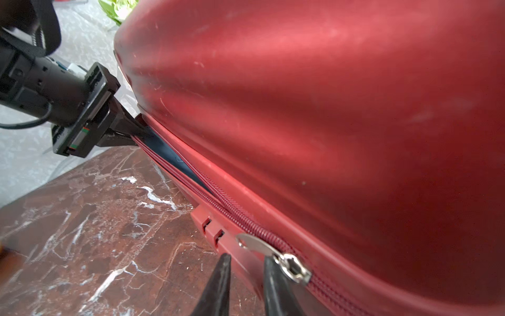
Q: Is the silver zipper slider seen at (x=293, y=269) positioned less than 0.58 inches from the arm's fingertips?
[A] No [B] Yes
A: [A] No
